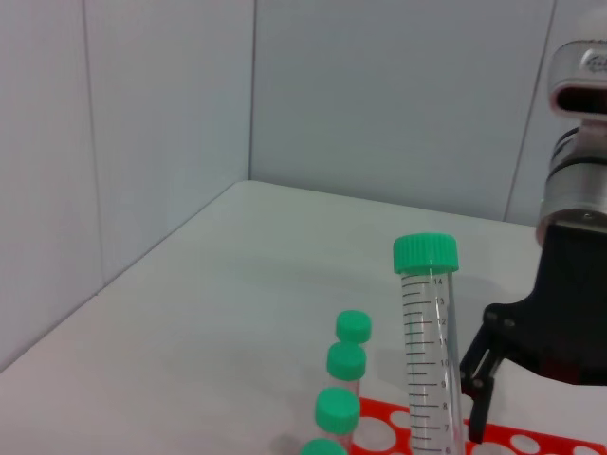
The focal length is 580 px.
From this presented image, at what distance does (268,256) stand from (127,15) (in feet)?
0.93

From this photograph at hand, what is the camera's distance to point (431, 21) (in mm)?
740

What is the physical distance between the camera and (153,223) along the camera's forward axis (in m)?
0.62

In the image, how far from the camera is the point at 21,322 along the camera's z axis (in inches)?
17.66

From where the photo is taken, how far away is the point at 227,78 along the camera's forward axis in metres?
0.74

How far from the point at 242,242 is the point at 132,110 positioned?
0.666ft

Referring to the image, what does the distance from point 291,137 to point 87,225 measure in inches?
15.81

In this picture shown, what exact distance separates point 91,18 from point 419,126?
0.47m

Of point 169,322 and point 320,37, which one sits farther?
point 320,37

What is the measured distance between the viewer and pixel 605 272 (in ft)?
0.97

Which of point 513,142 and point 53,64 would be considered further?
point 513,142

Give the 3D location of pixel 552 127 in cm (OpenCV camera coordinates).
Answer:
(32.9, -13.2, 75.1)

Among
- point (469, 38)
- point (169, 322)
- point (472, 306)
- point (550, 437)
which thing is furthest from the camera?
point (469, 38)

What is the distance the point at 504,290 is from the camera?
62.2 cm

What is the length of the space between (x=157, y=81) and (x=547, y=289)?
0.42 meters

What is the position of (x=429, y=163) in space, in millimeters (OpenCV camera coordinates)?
(185, -93, 811)

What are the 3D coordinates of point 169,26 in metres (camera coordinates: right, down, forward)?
(-0.126, -0.202, 0.576)

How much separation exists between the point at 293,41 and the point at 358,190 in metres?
0.23

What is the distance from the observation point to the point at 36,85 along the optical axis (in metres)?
0.41

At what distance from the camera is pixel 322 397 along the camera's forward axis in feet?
0.88

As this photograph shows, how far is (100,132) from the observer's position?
497mm

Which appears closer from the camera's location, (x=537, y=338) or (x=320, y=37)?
(x=537, y=338)

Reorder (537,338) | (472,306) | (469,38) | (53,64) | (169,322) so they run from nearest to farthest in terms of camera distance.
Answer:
(537,338)
(53,64)
(169,322)
(472,306)
(469,38)
